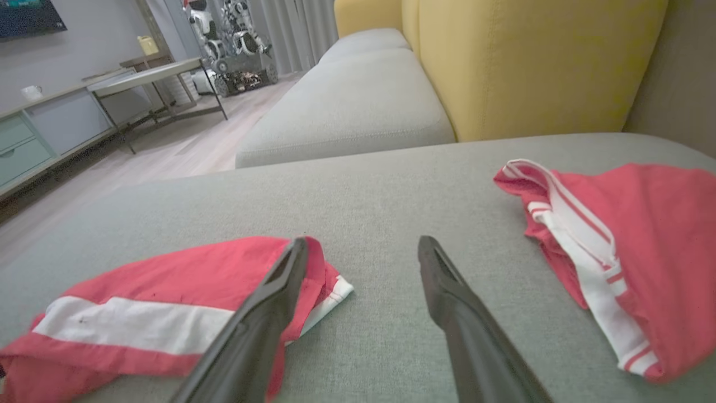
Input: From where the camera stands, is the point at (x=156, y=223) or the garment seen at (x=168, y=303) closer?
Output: The garment seen at (x=168, y=303)
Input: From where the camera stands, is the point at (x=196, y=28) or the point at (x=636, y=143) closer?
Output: The point at (x=636, y=143)
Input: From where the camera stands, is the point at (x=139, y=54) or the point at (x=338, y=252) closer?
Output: The point at (x=338, y=252)
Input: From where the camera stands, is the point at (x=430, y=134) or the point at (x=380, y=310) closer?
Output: The point at (x=380, y=310)
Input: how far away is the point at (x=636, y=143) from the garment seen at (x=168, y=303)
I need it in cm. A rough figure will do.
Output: 61 cm
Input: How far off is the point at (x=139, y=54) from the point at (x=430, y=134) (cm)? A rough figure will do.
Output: 346 cm
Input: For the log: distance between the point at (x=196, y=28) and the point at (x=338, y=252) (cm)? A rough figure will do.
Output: 390 cm
